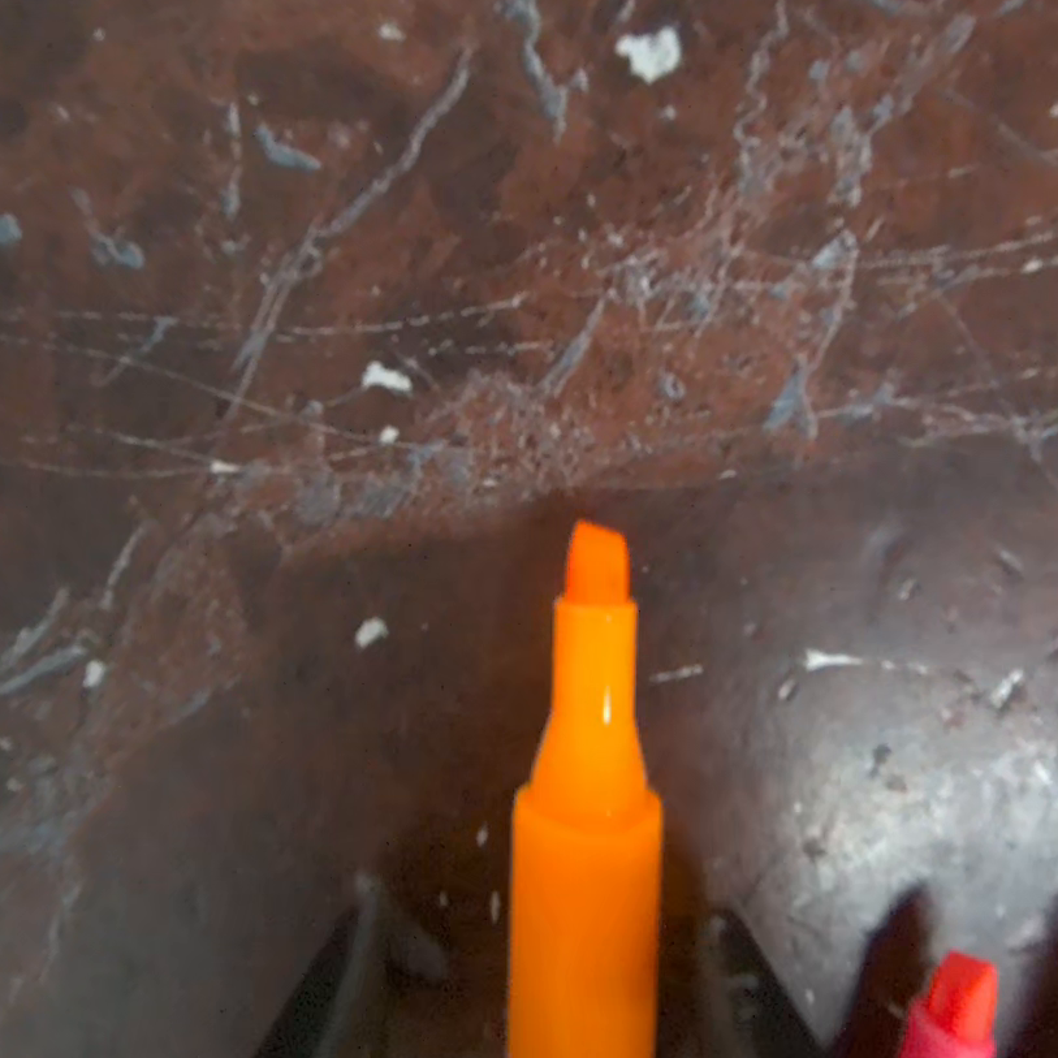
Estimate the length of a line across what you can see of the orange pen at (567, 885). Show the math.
Actual span: about 1.5 cm
Opposite edges: (510, 884), (657, 889)
Span in the image = sqrt((657 - 510)^2 + (889 - 884)^2) = 147 px
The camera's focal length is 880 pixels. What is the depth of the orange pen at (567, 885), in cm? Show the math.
Depth = focal length * actual span / span in the image = 880 * 1.5 / 147 = 9.0 cm
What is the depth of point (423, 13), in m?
0.091
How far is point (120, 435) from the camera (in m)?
0.094
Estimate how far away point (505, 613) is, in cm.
9.5
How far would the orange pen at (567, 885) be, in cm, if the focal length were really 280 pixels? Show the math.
Depth = focal length * actual span / span in the image = 280 * 1.5 / 147 = 2.9 cm
